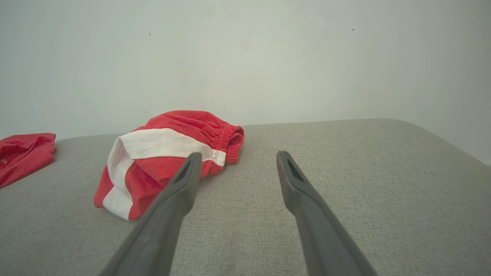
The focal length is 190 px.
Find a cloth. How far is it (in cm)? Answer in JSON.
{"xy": [150, 151], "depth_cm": 21.4}
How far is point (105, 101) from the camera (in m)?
0.654
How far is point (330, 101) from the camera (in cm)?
58.8
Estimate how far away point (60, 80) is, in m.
0.631
